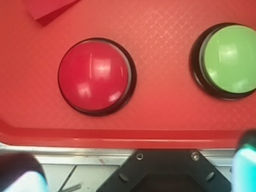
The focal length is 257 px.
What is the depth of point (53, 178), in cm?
28.5
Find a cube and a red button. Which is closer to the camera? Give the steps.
Cube: pixel (53, 0), depth ≈ 29.4 cm
Red button: pixel (95, 73), depth ≈ 26.7 cm
Compare the depths: 26.7 < 29.4
Answer: red button
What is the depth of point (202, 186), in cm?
25.9
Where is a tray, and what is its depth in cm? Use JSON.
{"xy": [156, 128], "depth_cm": 29.2}
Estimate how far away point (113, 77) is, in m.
0.27
